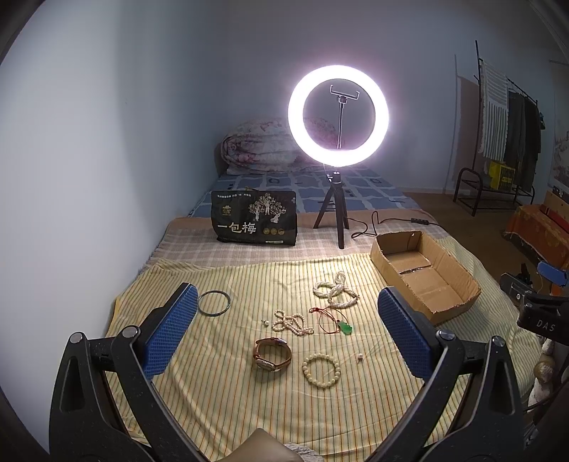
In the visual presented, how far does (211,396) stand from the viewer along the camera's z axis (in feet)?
0.778

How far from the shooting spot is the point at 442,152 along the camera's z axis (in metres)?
1.701

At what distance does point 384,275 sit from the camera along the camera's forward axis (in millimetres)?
447

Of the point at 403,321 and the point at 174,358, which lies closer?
the point at 403,321

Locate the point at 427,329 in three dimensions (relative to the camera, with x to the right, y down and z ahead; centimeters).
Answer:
(5.7, 4.2, 6.7)

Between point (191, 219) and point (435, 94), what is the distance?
2225 millimetres

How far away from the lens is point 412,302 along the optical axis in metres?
0.332

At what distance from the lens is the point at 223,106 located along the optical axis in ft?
4.442

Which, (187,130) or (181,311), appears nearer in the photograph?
(181,311)

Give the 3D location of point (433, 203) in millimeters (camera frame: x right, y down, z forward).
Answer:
(1361, -197, 1682)

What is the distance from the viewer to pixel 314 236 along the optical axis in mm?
635

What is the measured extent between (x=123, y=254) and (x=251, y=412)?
1.443 ft

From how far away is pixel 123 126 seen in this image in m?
0.391

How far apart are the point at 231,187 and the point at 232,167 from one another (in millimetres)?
211

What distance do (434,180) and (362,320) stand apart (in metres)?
2.132

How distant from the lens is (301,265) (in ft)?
1.695

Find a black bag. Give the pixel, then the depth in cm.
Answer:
(254,220), 57.9 cm
